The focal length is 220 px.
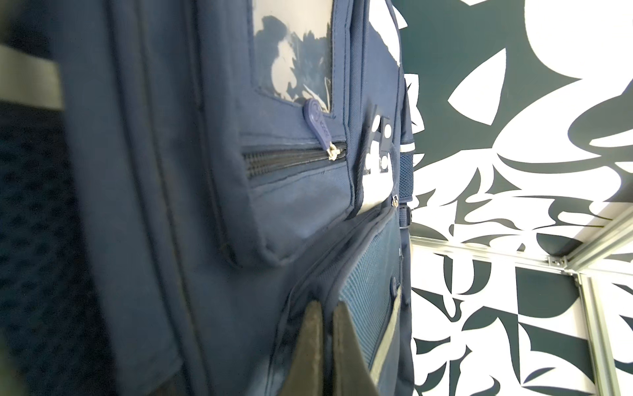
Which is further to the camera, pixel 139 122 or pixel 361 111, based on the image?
pixel 361 111

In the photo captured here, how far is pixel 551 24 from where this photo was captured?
233 mm

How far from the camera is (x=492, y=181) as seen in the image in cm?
46.3

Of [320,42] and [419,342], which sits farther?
[419,342]

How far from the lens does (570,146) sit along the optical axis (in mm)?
346

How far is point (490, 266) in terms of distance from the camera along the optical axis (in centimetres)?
71.8

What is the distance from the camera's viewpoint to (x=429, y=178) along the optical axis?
512 mm

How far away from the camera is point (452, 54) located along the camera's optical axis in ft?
0.928

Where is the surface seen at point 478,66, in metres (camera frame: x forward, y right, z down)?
(0.287, 0.200, -0.150)

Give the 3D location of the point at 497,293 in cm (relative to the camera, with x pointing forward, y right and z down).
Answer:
(67.9, 53.3, 29.6)

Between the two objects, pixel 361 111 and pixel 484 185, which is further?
pixel 484 185

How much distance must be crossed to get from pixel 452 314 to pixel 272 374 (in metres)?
0.803

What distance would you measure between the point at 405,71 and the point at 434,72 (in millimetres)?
38

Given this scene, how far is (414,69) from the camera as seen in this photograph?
0.312 meters

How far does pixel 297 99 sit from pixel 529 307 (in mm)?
882

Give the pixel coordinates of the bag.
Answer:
(205, 205)

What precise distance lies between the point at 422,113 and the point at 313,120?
33.5 cm

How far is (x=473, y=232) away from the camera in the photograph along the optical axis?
0.670 meters
